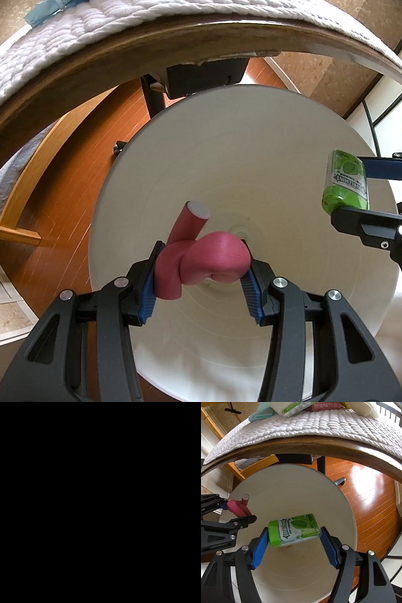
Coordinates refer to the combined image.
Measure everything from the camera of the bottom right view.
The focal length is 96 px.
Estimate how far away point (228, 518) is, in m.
0.219
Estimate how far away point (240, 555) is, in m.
0.062
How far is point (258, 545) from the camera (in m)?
0.082
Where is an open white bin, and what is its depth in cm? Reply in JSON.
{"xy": [339, 501], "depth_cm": 14.7}
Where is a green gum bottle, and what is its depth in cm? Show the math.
Location: (293, 530)
Edges: (268, 535), (318, 525)
Size in pixels = sqrt((318 - 268)^2 + (535 - 525)^2) = 51 px
True size ≈ 6.3 cm
Distance = focal length * true size / size in pixels = 96 * 6.3 / 51 = 11.9 cm
